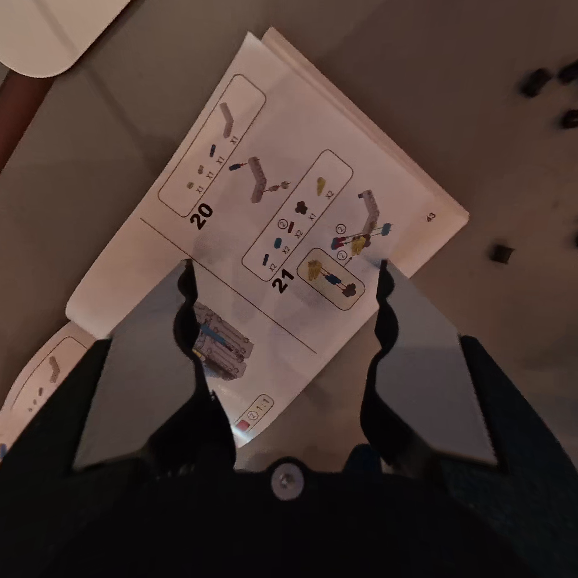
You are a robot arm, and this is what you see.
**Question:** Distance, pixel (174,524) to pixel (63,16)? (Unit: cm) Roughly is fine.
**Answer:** Best guess: 21 centimeters.

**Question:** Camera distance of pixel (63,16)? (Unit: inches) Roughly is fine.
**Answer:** 5 inches.

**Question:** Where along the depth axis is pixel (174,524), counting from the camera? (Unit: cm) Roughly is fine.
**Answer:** The camera is 5 centimeters from pixel (174,524).

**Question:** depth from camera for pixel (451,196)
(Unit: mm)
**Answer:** Roughly 143 millimeters.

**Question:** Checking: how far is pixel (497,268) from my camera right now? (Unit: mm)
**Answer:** It's 149 millimeters away.

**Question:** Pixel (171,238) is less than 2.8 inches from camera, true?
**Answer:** no

